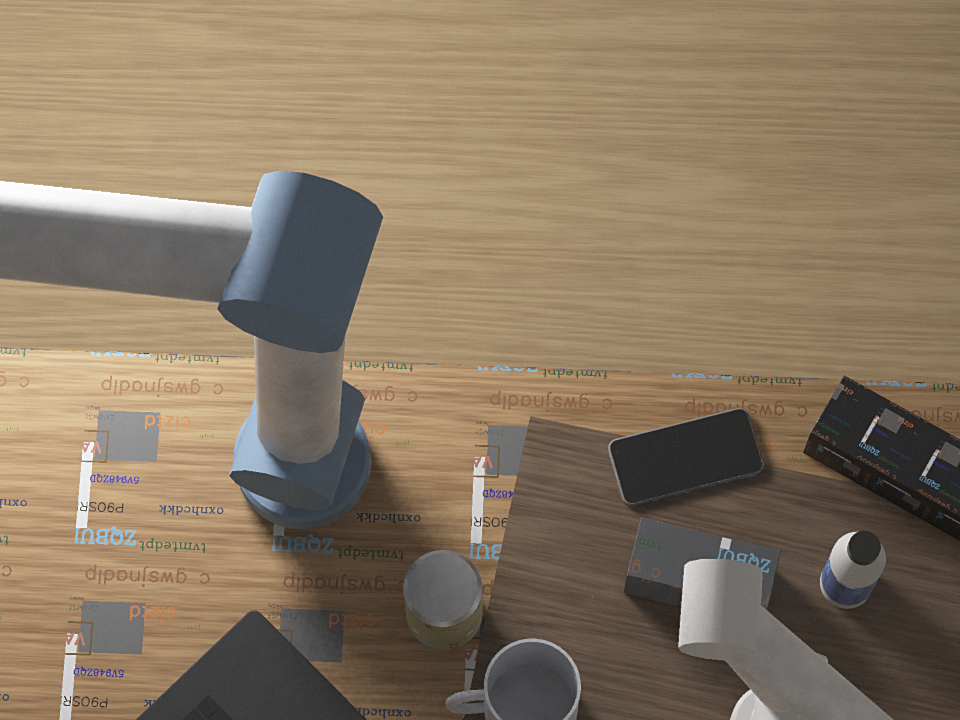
The range from the camera to the can at <443, 599> is 2.71 m.
The phone at <685, 457> sits 2.85 m from the camera.
The actual distance between the phone at <685, 457> and the mug at <525, 685> is close to 0.28 m.
Seen from the camera, the bottle at <853, 569> lies further off than the spot at <63, 214> by about 0.42 m.
The camera is separated from the spot at <337, 539> by 2.84 m.
